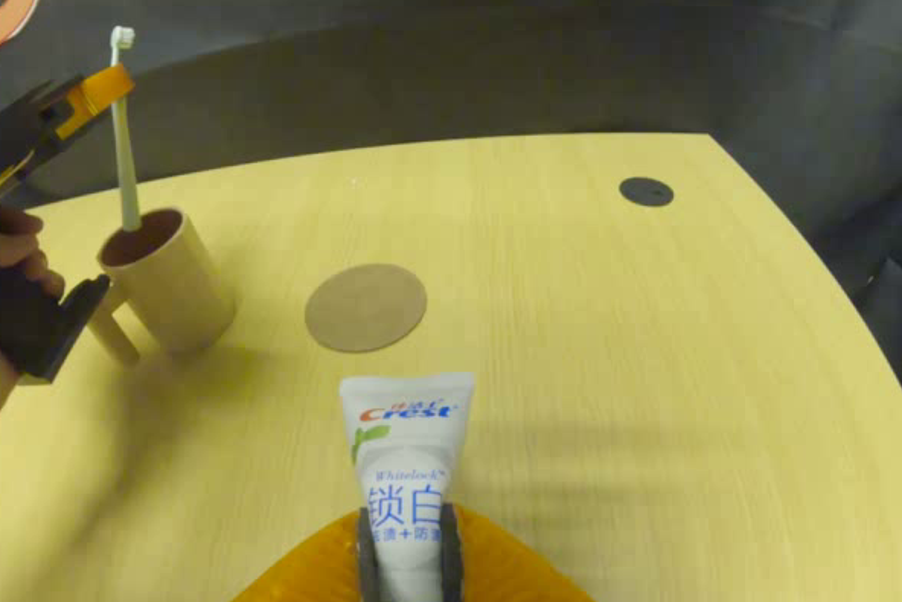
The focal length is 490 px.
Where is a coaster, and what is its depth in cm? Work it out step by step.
Pixel: (364, 307)
Edges: (307, 307), (425, 307)
Span in the image = 425 − 307 = 118 px
Actual span ≈ 8.9 cm
Distance = focal length × actual span ÷ span in the image = 490 × 8.9 ÷ 118 = 37.0 cm
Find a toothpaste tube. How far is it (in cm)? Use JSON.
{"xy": [406, 413], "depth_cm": 16.5}
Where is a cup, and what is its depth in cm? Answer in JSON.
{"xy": [154, 261], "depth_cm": 28.4}
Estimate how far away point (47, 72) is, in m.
0.448
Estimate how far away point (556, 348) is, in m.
0.302
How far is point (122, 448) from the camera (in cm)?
28.0
